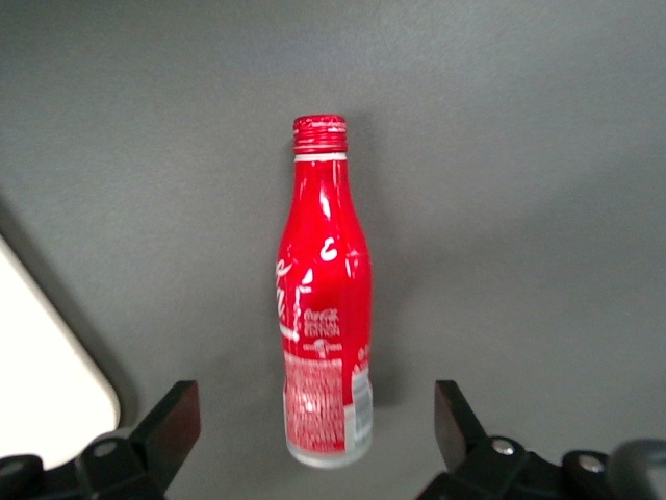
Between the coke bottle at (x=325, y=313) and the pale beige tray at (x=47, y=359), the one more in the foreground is the coke bottle.
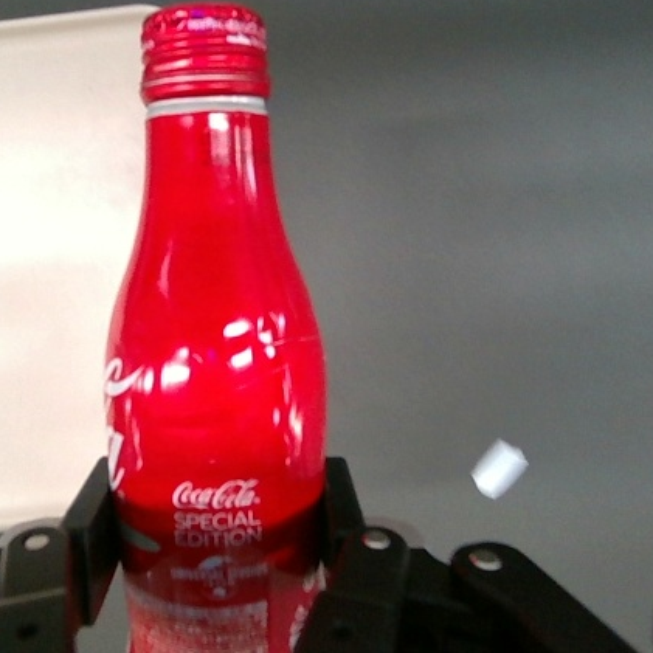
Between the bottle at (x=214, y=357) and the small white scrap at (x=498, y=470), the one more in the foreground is the bottle.
